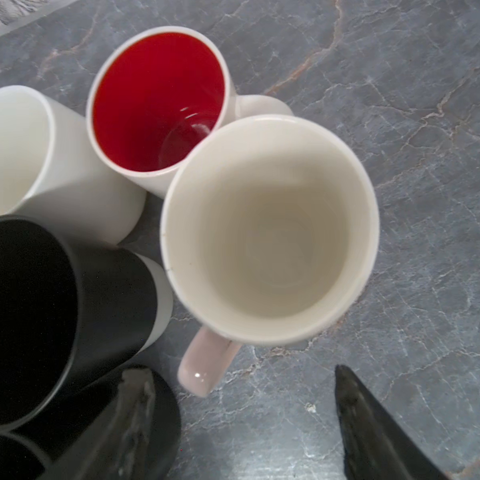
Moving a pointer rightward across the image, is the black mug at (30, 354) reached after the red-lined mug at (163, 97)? No.
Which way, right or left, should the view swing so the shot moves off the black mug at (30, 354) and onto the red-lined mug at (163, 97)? Right.
